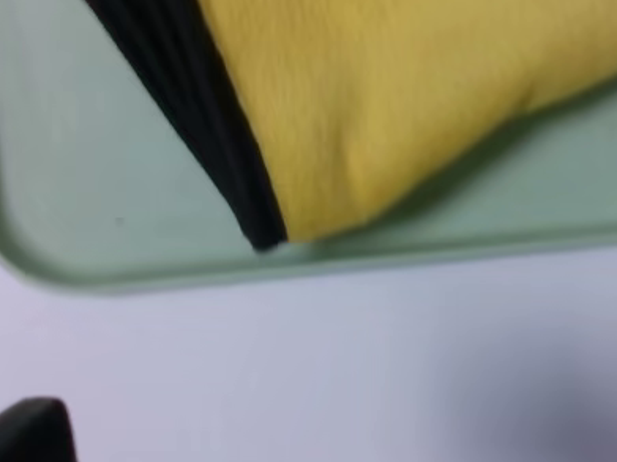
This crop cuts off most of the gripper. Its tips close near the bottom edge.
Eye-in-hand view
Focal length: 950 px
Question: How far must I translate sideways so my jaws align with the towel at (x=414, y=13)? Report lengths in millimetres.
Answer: It comes to 9 mm left.

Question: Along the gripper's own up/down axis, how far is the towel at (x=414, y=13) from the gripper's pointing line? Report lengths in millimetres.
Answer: Estimate: 25 mm up.

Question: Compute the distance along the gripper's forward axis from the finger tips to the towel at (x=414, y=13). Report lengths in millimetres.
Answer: 167 mm more.

